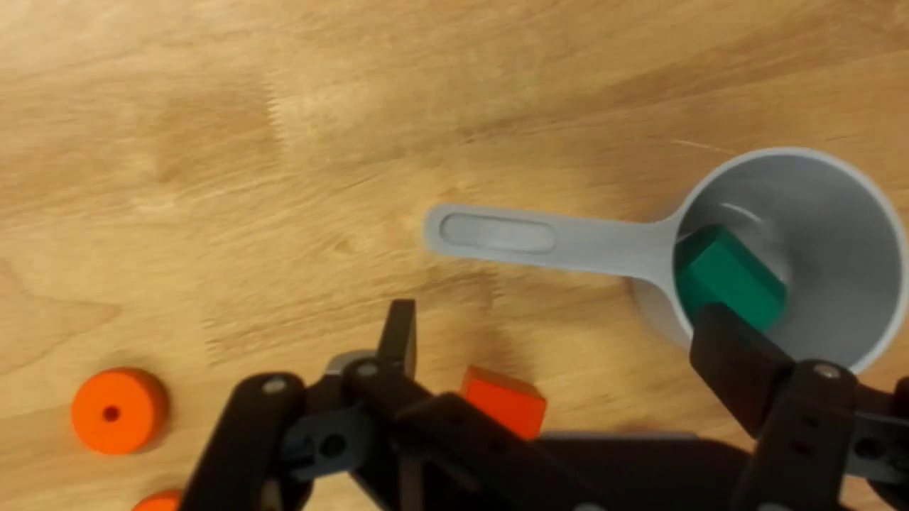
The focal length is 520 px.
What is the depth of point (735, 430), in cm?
23.9
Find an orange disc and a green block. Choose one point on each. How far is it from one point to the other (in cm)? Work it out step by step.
Orange disc: at (118, 410), depth ≈ 22.7 cm
Green block: at (724, 275), depth ≈ 19.8 cm
Gap in the image plane ≈ 25.6 cm
Depth gap = 22.7 - 19.8 = 2.9 cm
Straight-line distance = √(gap in the image plane² + depth gap²) = √(25.6² + 2.9²) = 25.8 cm
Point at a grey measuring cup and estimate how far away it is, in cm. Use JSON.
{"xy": [803, 208], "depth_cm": 21.3}
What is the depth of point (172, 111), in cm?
23.6
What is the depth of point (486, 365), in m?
0.237
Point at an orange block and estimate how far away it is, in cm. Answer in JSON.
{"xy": [509, 399], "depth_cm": 20.8}
